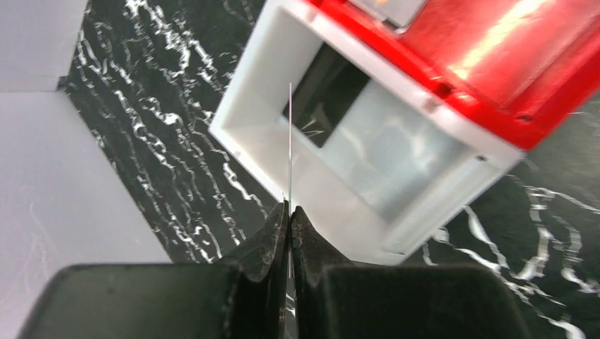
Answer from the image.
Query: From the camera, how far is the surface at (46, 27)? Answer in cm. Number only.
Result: 45.3
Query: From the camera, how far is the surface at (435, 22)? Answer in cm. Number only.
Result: 21.2
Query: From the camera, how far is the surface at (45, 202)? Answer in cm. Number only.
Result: 43.1
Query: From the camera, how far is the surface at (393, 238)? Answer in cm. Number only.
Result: 22.1
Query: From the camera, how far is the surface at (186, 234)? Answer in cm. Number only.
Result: 43.0
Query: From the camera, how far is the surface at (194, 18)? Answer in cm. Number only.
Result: 33.4
